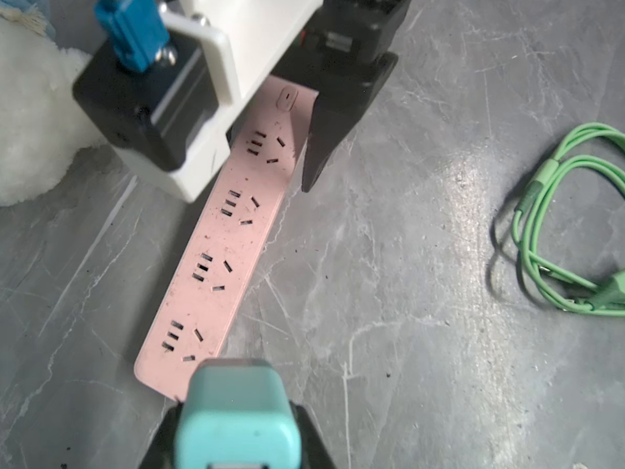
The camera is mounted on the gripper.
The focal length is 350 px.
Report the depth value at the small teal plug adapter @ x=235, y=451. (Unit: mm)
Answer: 69 millimeters
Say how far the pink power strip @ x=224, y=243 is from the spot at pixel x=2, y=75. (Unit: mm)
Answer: 156 millimeters
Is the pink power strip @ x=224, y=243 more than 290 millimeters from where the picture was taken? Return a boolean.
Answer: False
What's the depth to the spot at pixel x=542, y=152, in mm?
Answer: 279 millimeters
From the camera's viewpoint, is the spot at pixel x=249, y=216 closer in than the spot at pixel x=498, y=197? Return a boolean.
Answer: True
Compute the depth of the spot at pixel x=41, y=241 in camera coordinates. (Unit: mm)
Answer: 228 millimeters
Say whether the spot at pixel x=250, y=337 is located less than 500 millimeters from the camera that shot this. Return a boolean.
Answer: True
